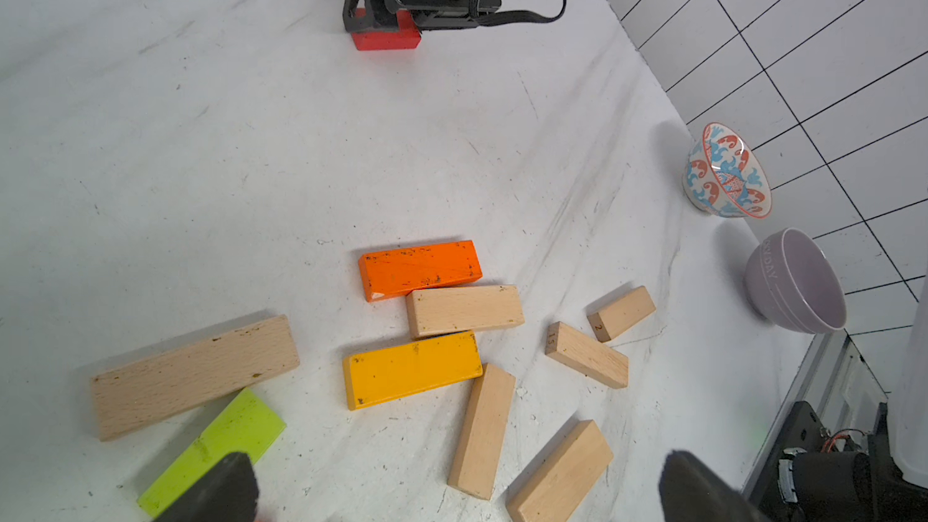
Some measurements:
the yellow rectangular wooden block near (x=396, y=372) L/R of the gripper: left
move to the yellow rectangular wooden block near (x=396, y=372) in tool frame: left 3.1 centimetres; down 10.1 centimetres; forward 13.3 centimetres
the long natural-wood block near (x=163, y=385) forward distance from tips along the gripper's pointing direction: 8.8 centimetres
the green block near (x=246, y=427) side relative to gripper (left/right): left
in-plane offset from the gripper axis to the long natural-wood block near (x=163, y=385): left 13.8 centimetres; down 6.6 centimetres
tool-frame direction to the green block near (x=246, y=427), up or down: down
